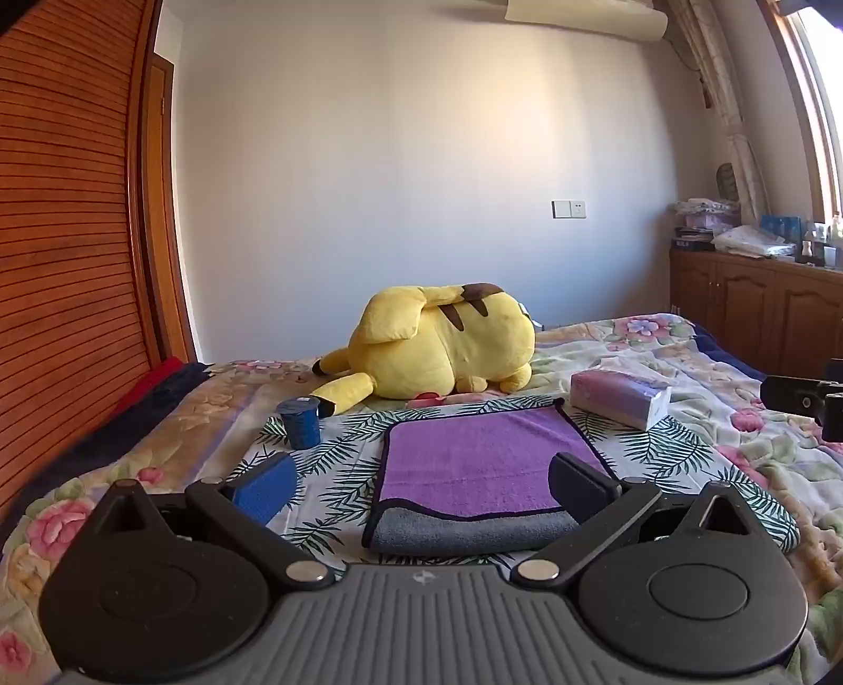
<question>Length of the blue cup (cm)?</question>
<answer>About 7.9 cm.</answer>
<question>How do the small embossed emblem and the blue cup compare, which is closer to the camera?</question>
<answer>The small embossed emblem.</answer>
